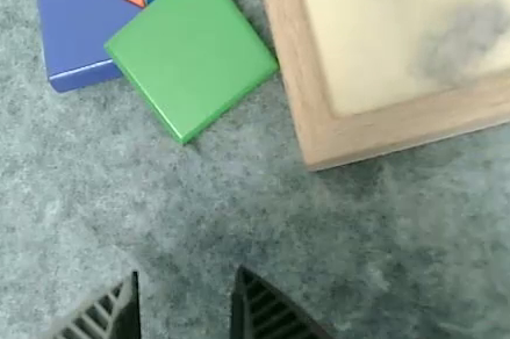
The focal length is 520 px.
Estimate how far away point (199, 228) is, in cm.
14.7
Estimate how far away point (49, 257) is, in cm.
15.8
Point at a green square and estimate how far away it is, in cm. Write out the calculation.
Pixel: (189, 51)
Edge pixels: (152, 5), (233, 104)
Apparent size = √((233 − 152)² + (104 − 5)²) = 128 px
Real size ≈ 3.5 cm
Distance = focal length × real size ÷ apparent size = 520 × 3.5 ÷ 128 = 14.2 cm
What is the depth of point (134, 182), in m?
0.154
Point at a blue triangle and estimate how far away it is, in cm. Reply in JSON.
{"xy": [81, 15], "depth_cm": 16.0}
